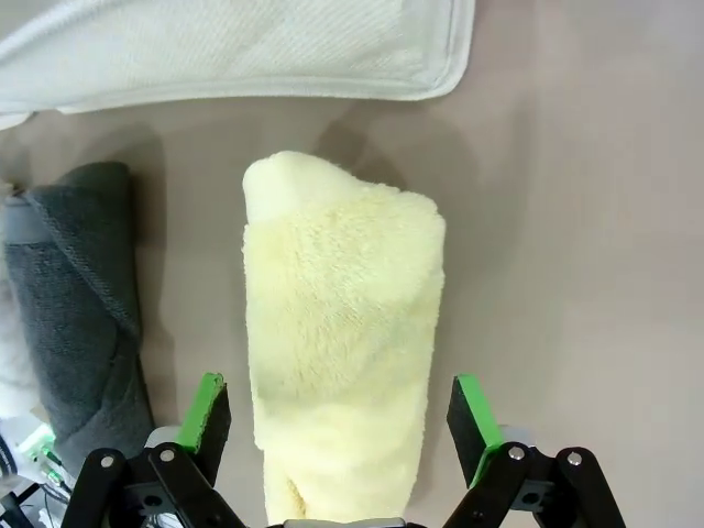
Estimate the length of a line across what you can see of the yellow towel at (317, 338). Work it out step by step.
Physical size ≈ 7.0 cm
Edges: (247, 337), (434, 340)
Size in the image = √((434 − 247)² + (340 − 337)²) = 187 px
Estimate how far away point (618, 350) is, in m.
0.174
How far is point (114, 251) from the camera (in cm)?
19.2
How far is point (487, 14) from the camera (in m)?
0.146
